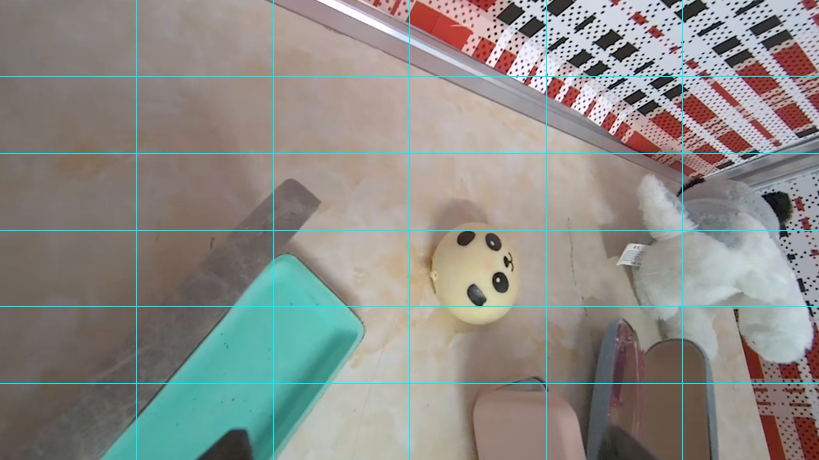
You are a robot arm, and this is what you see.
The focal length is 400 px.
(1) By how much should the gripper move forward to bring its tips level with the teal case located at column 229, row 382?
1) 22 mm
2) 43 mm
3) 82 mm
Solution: 3
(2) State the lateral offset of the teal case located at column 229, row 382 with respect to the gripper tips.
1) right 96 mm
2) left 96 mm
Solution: 2
